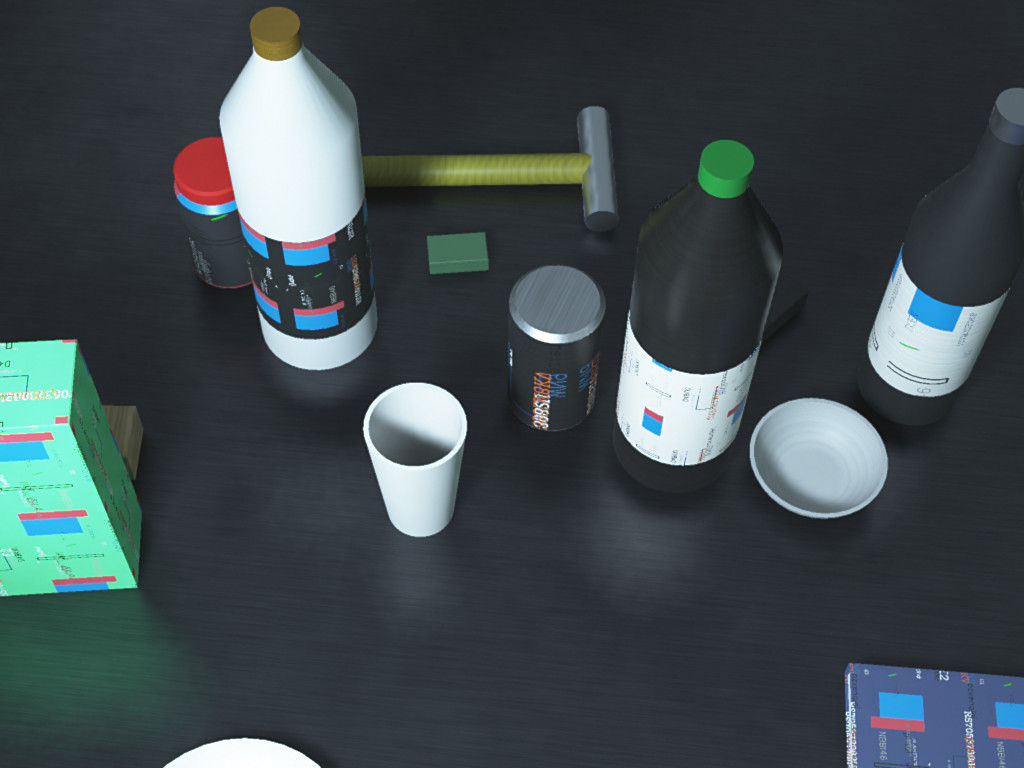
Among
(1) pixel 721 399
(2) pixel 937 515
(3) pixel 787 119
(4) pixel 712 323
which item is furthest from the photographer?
(3) pixel 787 119

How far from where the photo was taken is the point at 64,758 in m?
1.026

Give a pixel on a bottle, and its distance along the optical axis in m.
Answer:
[950,279], 1.028 m

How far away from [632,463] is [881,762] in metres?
0.266

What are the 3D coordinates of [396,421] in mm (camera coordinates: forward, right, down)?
(1076, -78, 25)

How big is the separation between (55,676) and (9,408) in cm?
22.9

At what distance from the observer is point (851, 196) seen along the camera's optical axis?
129.1 cm

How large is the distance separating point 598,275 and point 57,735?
52.4cm

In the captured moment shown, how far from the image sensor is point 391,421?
1.072m

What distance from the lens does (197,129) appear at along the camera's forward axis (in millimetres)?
1320

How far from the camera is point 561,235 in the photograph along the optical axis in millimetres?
1265

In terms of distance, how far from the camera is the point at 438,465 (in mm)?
1021

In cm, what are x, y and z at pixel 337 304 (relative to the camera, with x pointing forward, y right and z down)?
(113.1, -12.4, -5.7)

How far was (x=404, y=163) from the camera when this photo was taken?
1.270 meters

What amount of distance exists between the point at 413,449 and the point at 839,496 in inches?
12.05

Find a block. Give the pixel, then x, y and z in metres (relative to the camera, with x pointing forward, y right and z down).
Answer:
(457, 253), at (1.235, -0.042, -0.102)

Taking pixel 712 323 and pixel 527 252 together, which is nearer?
pixel 712 323

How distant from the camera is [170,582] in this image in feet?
3.592

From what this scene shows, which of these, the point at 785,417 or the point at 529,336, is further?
the point at 785,417
